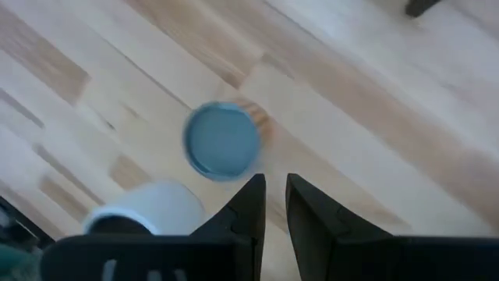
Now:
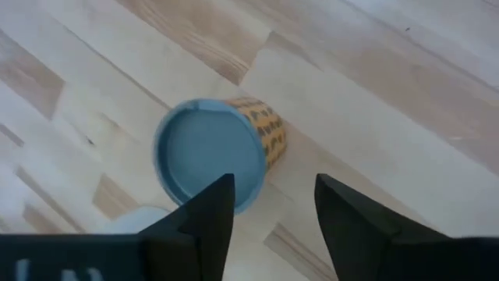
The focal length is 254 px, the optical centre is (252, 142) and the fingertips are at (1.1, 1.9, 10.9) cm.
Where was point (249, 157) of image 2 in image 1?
[250, 142]
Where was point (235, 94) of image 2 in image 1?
[236, 96]
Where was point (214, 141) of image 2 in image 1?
[226, 130]
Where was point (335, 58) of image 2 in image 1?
[308, 77]
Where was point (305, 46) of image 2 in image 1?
[288, 66]
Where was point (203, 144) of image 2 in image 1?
[218, 132]
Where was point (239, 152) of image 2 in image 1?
[243, 138]
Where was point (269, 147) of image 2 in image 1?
[261, 135]
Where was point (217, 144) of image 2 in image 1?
[228, 133]
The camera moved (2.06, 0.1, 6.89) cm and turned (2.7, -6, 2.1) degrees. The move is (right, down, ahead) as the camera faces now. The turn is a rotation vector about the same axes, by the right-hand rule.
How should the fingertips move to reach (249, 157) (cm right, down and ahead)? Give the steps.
In image 1: (250, 142)
Lens distortion: small
Corrected for the turn = (250, 142) rotated by (-2.7, 6, -2.1) degrees = (277, 154)
Parallax in x = 277 - 249 = 28 px
Pixels from centre = 277 - 252 = 25 px
Depth = (focal length · move right - pixels from centre · move ahead) / parallax = (254 · 2.06 - 25 · 6.89) / 28 = (523.24 - 172.25) / 28 = 350.99 / 28 = 12.5 cm
Right of the camera = (x - centre x) · depth / focal length = (249 - 252) · 12.5 / 254 = -0.1 cm
Down from the camera = (y - centre y) · depth / focal length = (157 - 142) · 12.5 / 254 = 0.7 cm
Offset = (right, down, depth) - fingertips = (-0.1, 0.7, 12.5) - (1.1, 1.9, 10.9) = (-1.2, -1.2, 1.6) cm
Is that point where the fingertips would close? no
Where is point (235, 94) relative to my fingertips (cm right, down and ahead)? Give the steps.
In image 1: (236, 96)
Lens distortion: small
Corrected for the turn = (236, 96) rotated by (-2.7, 6, -2.1) degrees = (261, 108)
Parallax in x = 261 - 235 = 26 px
Pixels from centre = 261 - 252 = 9 px
Depth = (focal length · move right - pixels from centre · move ahead) / parallax = (254 · 2.06 - 9 · 6.89) / 26 = (523.24 - 62.01) / 26 = 461.23 / 26 = 17.7 cm
Right of the camera = (x - centre x) · depth / focal length = (235 - 252) · 17.7 / 254 = -1.2 cm
Down from the camera = (y - centre y) · depth / focal length = (94 - 142) · 17.7 / 254 = -3.3 cm
Offset = (right, down, depth) - fingertips = (-1.2, -3.3, 17.7) - (1.1, 1.9, 10.9) = (-2.3, -5.2, 6.8) cm
Is that point where the fingertips would close? no
